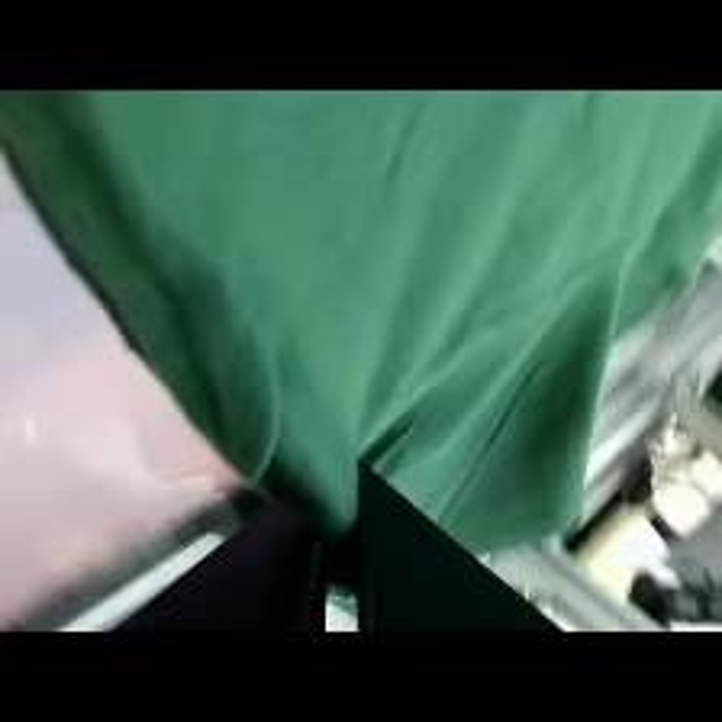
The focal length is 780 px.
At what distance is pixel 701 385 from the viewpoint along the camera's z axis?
479 mm

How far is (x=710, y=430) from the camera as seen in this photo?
1.522 ft
